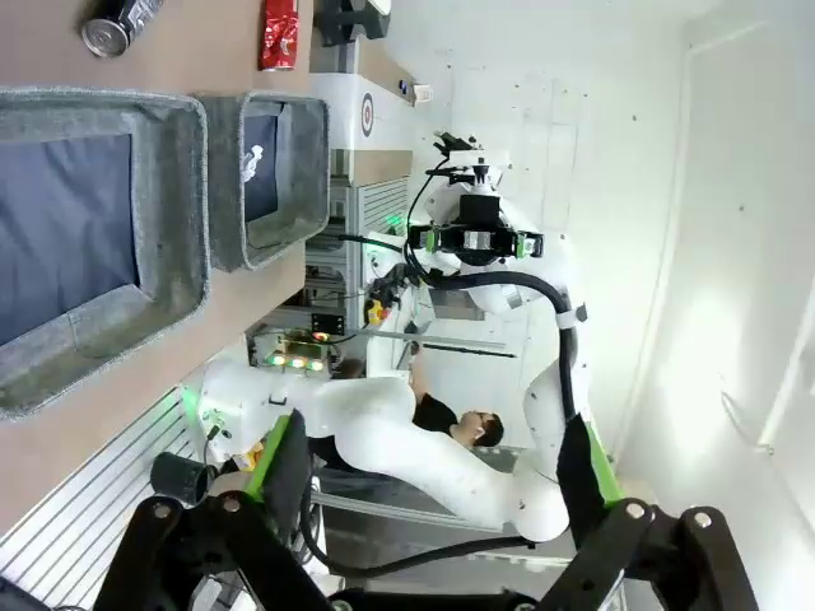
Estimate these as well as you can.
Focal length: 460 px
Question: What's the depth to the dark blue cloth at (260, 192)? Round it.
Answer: 0.69 m

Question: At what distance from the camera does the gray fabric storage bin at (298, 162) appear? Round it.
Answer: 0.75 m

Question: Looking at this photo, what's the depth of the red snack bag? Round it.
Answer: 0.60 m

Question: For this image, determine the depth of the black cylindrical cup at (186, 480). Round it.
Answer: 0.69 m

